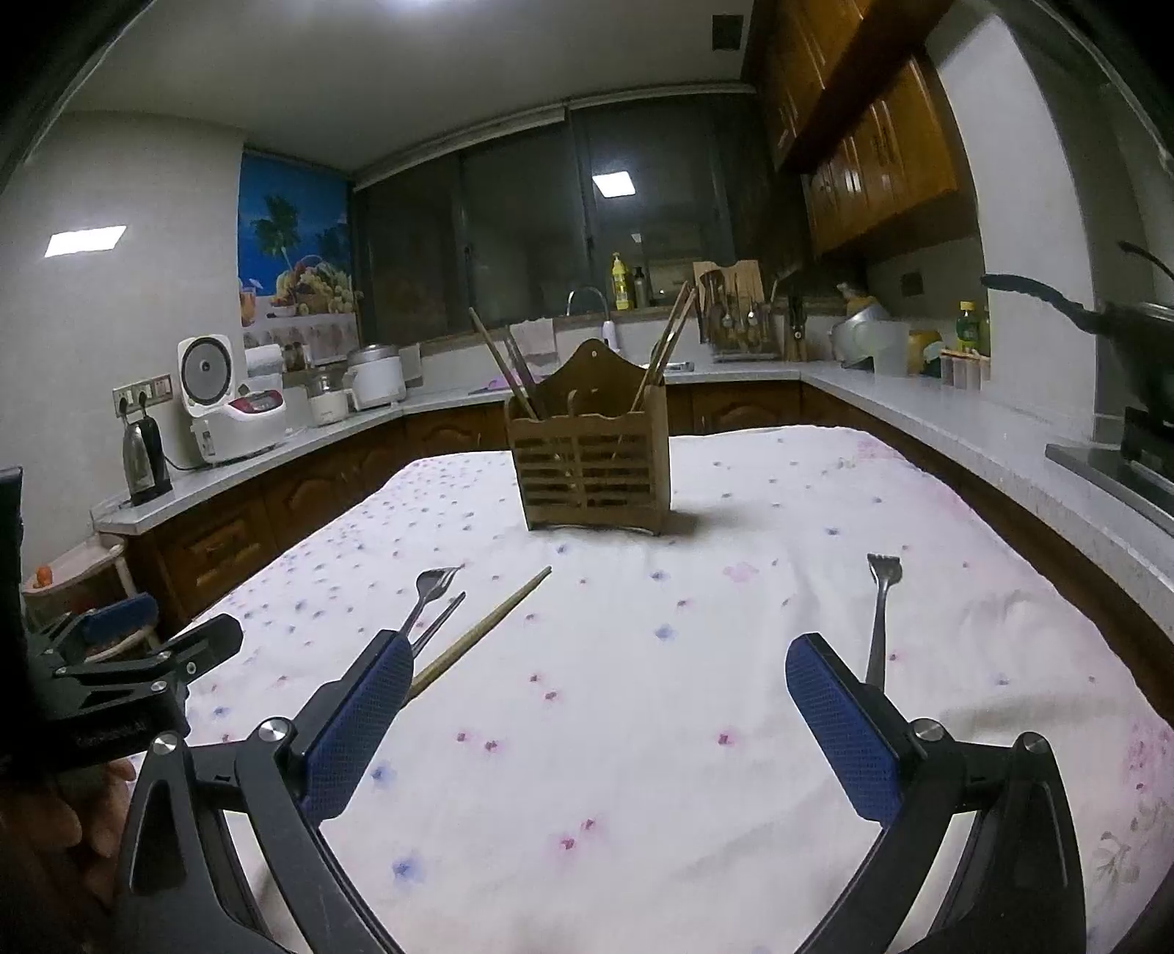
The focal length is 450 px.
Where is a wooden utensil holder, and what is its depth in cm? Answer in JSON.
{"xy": [593, 465], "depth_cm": 42.1}
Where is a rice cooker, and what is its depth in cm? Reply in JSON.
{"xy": [230, 428], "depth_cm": 97.4}
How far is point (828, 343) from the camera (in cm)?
165.0
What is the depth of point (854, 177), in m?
0.990
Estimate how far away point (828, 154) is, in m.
1.120
